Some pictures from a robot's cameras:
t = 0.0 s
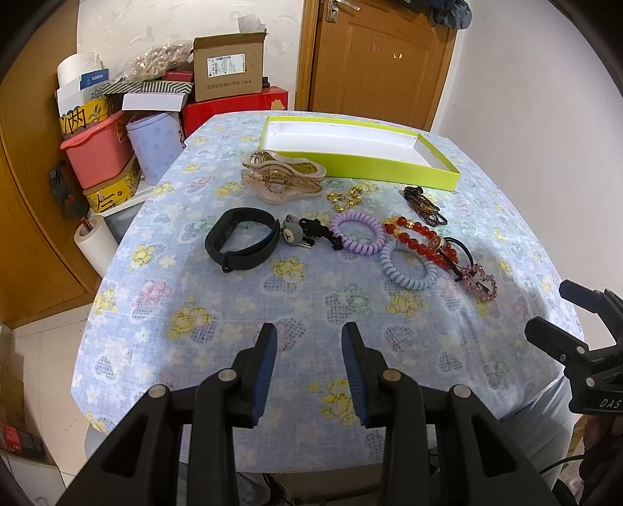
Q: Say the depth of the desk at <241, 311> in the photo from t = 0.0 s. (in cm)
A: 16.0
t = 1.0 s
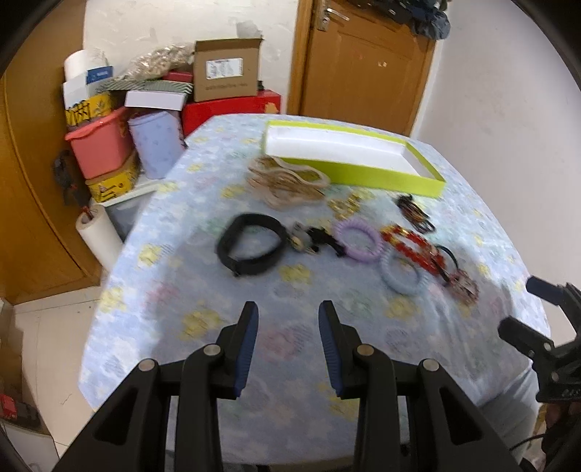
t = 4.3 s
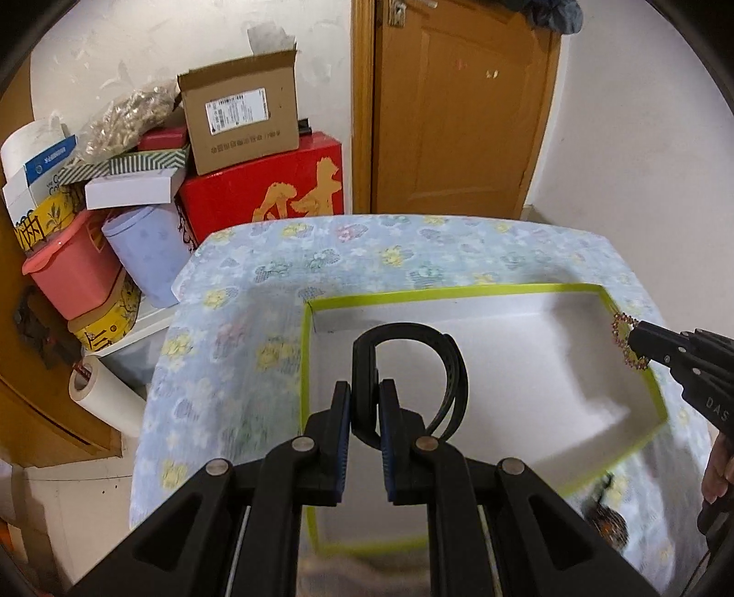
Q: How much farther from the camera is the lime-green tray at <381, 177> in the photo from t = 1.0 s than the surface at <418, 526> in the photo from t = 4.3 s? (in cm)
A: 14.9
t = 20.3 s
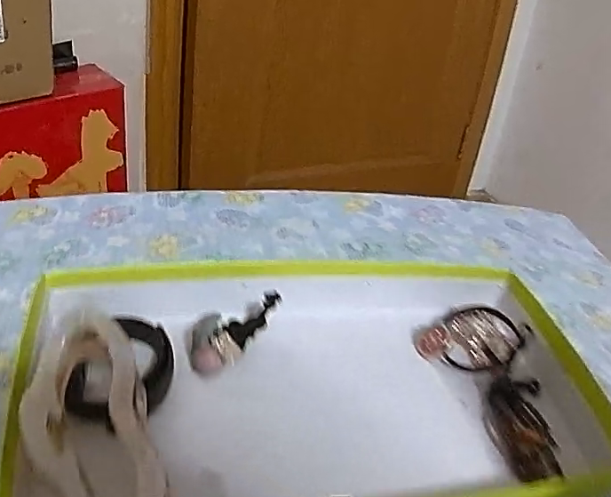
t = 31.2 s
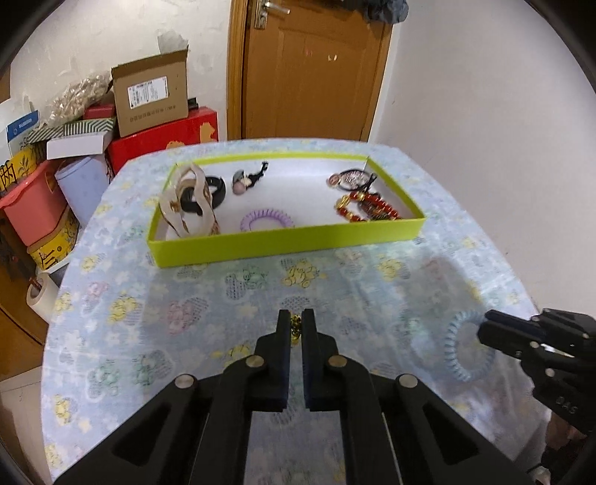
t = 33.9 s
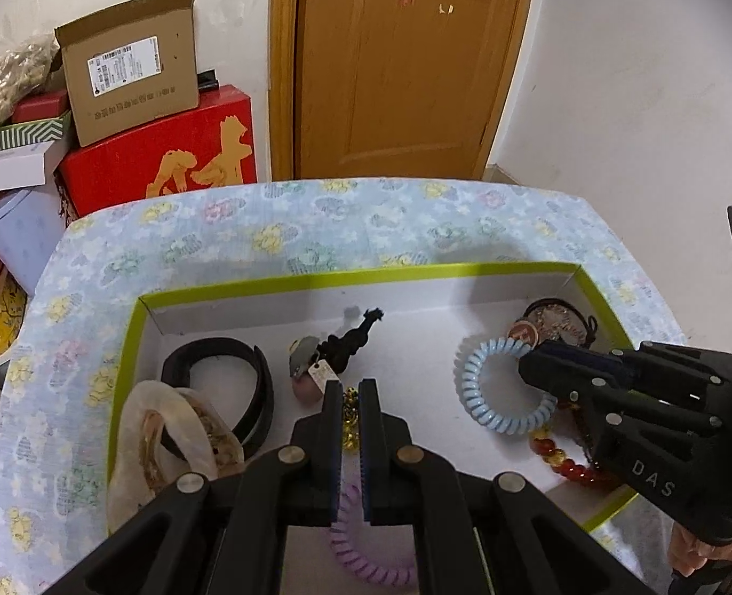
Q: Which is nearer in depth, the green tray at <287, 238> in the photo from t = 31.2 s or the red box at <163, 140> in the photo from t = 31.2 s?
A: green tray
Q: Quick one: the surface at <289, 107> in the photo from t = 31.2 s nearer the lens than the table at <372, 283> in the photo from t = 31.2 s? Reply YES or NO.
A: NO
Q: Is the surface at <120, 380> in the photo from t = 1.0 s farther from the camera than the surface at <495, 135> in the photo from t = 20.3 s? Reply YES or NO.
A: NO
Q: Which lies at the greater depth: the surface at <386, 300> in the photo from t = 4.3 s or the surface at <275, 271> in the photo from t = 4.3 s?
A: surface at <275, 271> in the photo from t = 4.3 s
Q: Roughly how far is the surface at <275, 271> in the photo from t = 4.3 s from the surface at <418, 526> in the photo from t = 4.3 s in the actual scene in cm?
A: 23.6
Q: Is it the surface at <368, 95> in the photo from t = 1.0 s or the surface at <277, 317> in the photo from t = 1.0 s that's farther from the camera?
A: surface at <368, 95> in the photo from t = 1.0 s
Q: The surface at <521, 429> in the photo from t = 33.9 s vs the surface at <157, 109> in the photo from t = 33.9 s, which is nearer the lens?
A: surface at <521, 429> in the photo from t = 33.9 s
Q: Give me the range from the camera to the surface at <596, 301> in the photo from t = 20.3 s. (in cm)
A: 39.1
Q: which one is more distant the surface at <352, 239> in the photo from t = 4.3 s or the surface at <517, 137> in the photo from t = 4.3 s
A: surface at <517, 137> in the photo from t = 4.3 s
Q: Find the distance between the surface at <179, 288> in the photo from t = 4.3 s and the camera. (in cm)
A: 31.0
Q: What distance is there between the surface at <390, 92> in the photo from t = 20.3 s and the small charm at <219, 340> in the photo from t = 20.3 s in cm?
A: 106.0
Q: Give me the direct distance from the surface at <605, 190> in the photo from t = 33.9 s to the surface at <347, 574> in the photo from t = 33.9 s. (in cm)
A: 130.9
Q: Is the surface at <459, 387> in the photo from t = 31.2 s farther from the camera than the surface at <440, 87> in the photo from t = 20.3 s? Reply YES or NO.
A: NO
